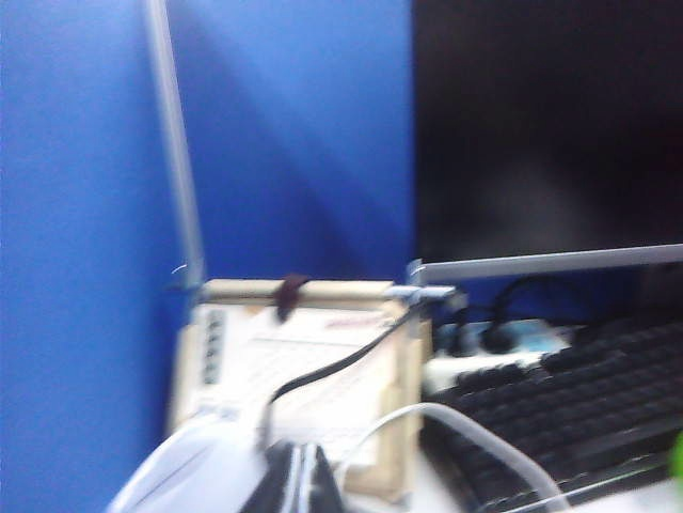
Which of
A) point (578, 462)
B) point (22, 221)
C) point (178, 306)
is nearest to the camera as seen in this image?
point (22, 221)

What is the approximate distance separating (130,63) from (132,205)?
0.366 feet

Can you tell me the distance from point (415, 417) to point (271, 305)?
142mm

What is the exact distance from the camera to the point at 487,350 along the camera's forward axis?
502mm

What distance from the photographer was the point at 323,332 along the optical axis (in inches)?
14.85

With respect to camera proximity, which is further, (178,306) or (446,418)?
(178,306)

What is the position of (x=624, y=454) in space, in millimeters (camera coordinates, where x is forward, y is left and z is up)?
(354, -199, -143)

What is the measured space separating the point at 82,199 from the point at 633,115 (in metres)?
0.422

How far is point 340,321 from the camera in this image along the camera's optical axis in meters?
0.375

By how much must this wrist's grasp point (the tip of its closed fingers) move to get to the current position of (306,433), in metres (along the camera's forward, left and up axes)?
(0.273, 0.024, -0.095)

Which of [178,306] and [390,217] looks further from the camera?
[390,217]

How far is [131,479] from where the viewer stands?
1.096 feet

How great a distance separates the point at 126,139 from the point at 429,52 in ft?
0.797

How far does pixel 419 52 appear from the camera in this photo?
1.258 feet

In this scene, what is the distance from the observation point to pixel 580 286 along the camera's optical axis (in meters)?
0.585

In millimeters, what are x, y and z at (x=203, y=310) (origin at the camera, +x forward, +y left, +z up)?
(406, 123, -44)

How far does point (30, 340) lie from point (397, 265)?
15.97 inches

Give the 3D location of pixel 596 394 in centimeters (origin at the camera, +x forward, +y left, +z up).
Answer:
(40.5, -20.4, -11.4)

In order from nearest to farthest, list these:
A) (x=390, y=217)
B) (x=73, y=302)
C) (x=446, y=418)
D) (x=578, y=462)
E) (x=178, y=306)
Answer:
(x=73, y=302) < (x=578, y=462) < (x=446, y=418) < (x=178, y=306) < (x=390, y=217)

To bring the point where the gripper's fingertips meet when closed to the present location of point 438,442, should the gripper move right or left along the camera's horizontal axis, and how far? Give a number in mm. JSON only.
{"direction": "right", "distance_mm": 79}

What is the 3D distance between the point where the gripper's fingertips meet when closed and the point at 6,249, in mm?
207

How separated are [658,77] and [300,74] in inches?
13.04

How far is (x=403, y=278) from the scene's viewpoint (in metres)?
0.589

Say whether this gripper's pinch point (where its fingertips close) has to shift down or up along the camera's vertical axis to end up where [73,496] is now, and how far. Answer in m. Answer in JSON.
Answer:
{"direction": "down", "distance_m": 0.096}

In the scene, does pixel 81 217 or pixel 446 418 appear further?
pixel 446 418

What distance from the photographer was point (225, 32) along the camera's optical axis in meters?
0.499

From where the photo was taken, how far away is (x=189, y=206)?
52.6cm
